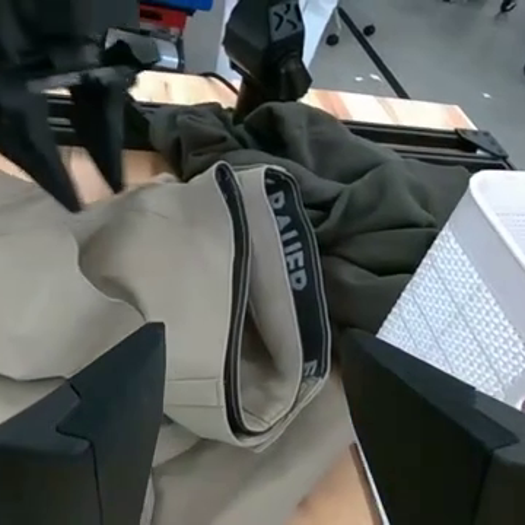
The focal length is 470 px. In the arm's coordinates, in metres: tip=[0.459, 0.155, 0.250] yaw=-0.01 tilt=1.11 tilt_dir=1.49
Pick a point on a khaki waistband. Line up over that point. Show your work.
Khaki waistband: at (253, 292)
Where the gripper would land: below the image
Gap right in the image ≈ 0.037 m
Gap up in the image ≈ 0.141 m
Image right, in the arm's axes = (cos(yaw), sin(yaw)) = (cos(-0.01), sin(-0.01)) = (1.000, -0.010)
Image up, in the arm's axes = (-sin(yaw), cos(yaw)) = (0.010, 1.000)
Move = gap right × image right + gap up × image up = 0.037 × (1.000, -0.010) + 0.141 × (0.010, 1.000) = (0.038, 0.141) m
Target = tip + move = (0.459, 0.155) + (0.038, 0.141) = (0.497, 0.296) m
Length of the move = √(0.038² + 0.141²) = 0.146 m
Lined up already (within 0.02 m)? 0.146 ≥ 0.02, so no
